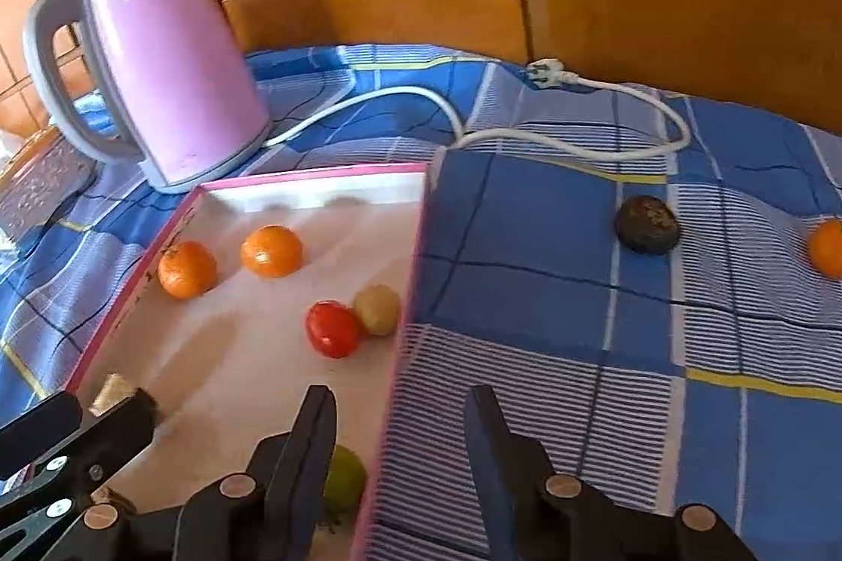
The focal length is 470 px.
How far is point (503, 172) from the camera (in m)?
0.316
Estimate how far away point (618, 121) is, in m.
0.329
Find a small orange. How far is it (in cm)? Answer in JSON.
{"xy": [184, 266], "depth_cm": 27.0}
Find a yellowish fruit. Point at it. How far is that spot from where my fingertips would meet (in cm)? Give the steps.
Where the fingertips would meet: pixel (402, 402), depth ≈ 12.9 cm
Yellowish fruit: pixel (377, 307), depth ≈ 23.1 cm
Forward = object depth − fingertip depth = 23.1 − 12.9 = 10.2 cm
Right of the fingertips ≈ -1.2 cm
Down from the fingertips ≈ -2.0 cm
Straight-line distance = √(forward² + right² + down²) = √(10.2² + (-1.2)² + (-2.0)²) = 10.5 cm
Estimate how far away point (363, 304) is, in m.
0.233
